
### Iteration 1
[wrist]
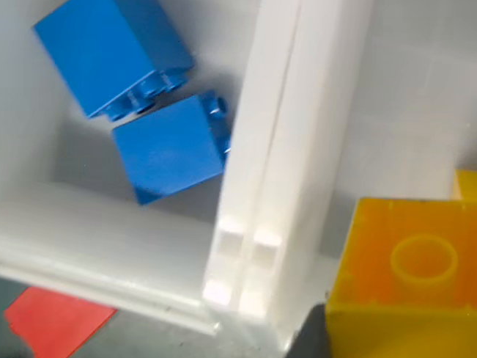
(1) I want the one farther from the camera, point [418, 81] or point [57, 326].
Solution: Point [57, 326]
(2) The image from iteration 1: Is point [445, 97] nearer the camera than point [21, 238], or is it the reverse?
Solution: Point [445, 97]

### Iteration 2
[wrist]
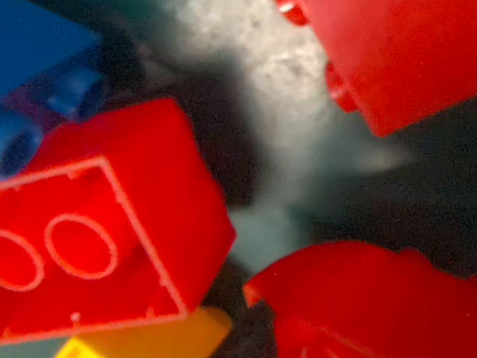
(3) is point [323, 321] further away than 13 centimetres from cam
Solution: No
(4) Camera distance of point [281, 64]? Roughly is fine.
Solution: ~9 centimetres

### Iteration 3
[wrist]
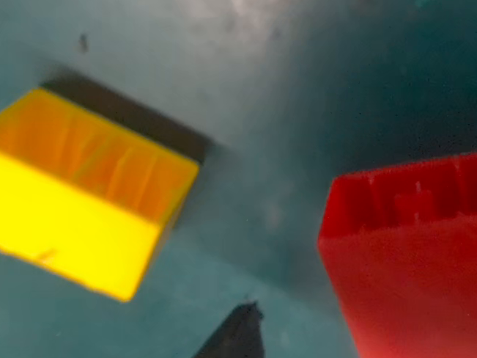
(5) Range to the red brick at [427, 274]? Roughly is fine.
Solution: ~8 centimetres
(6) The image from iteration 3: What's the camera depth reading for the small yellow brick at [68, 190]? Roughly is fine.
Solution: ~9 centimetres

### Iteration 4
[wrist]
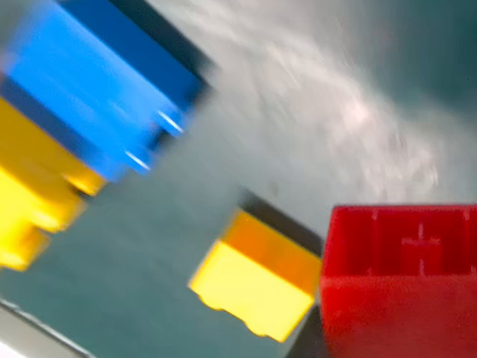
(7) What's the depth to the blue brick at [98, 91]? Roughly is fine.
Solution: ~15 centimetres
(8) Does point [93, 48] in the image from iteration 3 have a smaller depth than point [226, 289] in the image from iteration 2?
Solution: Yes

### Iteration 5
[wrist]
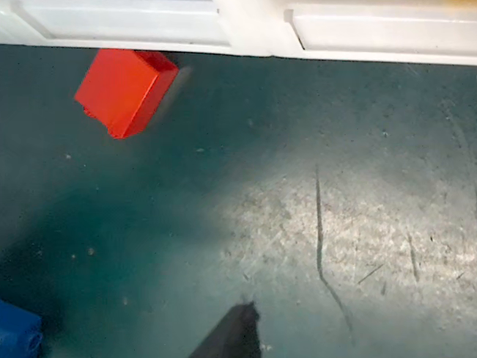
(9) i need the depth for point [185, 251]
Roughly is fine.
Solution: ~29 centimetres
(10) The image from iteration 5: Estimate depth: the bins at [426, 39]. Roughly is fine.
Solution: ~17 centimetres
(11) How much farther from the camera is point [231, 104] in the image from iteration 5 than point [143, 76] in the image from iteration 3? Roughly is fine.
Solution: 16 centimetres
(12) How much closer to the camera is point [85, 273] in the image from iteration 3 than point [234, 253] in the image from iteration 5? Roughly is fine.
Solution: 18 centimetres
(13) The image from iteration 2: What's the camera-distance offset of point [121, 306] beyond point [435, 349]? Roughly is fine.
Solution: ~3 centimetres
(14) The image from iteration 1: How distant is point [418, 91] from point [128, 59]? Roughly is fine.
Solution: ~11 centimetres
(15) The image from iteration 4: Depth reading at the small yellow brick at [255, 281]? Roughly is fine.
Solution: ~16 centimetres
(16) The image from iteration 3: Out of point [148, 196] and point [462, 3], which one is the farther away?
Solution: Point [148, 196]
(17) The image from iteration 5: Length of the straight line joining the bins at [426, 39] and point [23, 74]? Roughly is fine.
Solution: ~23 centimetres
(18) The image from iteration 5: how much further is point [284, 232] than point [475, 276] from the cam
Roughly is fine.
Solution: ~4 centimetres
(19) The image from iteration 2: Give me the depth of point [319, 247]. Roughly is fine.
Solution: ~11 centimetres
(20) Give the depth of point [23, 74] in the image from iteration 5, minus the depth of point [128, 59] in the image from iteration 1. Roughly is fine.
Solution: 11 centimetres
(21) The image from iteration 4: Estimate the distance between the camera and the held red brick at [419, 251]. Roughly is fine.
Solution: ~9 centimetres
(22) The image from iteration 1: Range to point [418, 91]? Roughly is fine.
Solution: ~19 centimetres
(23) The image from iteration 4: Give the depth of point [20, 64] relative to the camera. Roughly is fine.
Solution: ~15 centimetres
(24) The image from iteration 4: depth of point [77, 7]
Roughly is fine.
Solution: ~14 centimetres
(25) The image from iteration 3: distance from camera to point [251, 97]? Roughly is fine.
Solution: ~9 centimetres
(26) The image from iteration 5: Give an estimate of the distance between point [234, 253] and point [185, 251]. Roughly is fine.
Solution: ~3 centimetres
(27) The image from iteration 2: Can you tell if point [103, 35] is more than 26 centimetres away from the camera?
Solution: No
